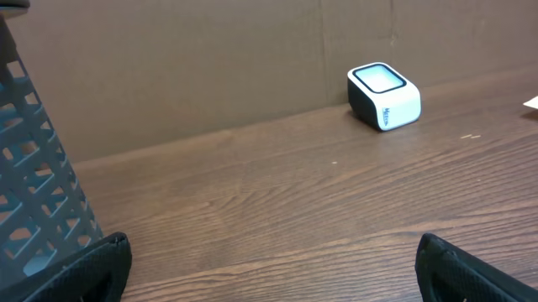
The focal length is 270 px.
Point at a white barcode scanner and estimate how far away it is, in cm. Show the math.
Position in the image: (383, 96)
Edges: (350, 104), (415, 87)
Apparent size = sqrt((415 - 350)^2 + (104 - 87)^2) = 67 px
Physical size: about 11.6 cm
Depth = focal length * physical size / apparent size = 270 * 11.6 / 67 = 46.7 cm
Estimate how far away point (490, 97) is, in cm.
51.5
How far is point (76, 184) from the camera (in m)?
0.235
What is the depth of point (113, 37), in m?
0.536
